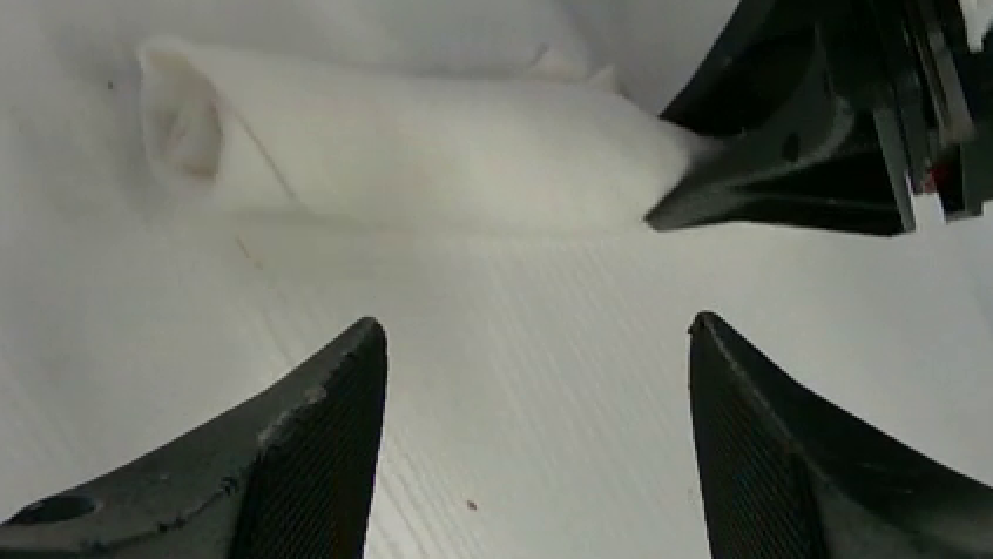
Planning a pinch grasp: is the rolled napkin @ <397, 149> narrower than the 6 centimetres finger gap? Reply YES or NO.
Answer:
YES.
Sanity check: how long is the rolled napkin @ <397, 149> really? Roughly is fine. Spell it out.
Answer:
Sixteen centimetres.
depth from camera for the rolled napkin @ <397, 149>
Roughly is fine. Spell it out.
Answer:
Twenty-five centimetres.
